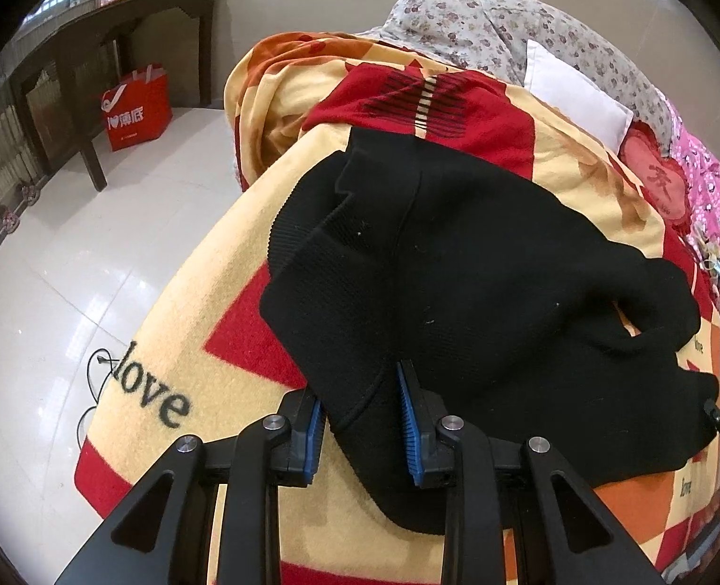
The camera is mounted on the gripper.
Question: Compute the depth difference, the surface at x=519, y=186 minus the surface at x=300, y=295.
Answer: 10.3 centimetres.

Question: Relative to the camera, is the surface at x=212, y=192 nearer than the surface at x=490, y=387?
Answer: Nope.

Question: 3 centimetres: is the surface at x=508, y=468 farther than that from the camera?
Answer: Yep.

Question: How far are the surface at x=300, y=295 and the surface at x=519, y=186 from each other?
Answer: 21.7 centimetres.

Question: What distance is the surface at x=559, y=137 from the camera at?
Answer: 23.8 centimetres.

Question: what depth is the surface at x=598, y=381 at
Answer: 14.1 centimetres.

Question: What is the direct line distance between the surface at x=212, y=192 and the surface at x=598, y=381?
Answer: 108.4 centimetres.

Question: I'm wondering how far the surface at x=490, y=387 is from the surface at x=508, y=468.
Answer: 7.6 centimetres.

